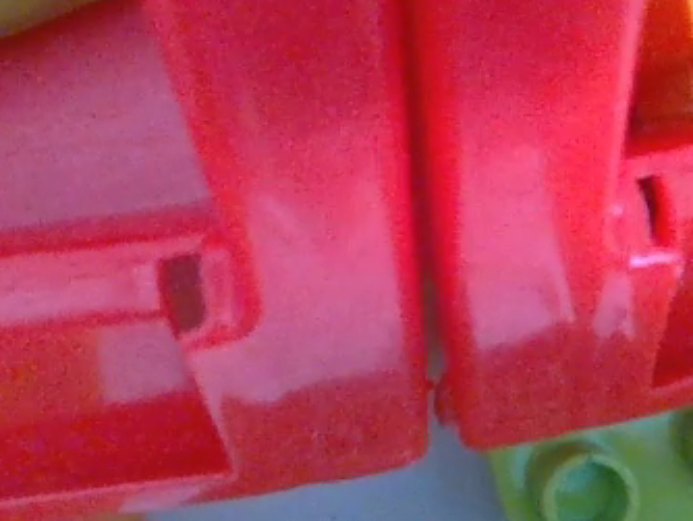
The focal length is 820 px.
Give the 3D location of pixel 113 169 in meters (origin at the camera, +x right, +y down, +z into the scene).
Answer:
(-0.026, -0.010, 0.094)

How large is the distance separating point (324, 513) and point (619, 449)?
0.036 meters

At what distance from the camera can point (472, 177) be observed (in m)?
0.047

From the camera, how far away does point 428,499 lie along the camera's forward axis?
0.319 feet

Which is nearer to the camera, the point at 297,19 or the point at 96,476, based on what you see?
the point at 297,19

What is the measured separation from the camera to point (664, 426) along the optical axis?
0.079m

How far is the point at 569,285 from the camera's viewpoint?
2.11 inches

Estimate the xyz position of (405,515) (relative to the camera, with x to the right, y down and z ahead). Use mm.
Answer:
(7, 30, 97)

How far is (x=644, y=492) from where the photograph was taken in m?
0.080

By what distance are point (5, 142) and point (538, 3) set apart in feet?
0.233

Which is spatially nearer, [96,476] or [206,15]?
[206,15]

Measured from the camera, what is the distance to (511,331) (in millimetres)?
56

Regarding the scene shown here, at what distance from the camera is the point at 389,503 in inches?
3.83

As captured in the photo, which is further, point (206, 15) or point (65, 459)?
point (65, 459)

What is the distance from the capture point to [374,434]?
0.061 meters

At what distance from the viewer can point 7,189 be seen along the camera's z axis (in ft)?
0.310

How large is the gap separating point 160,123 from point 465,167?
0.180 feet

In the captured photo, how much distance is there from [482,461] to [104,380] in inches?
2.08

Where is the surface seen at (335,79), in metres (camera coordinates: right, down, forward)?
(-0.001, -0.010, 0.044)

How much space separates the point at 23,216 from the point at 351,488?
48mm
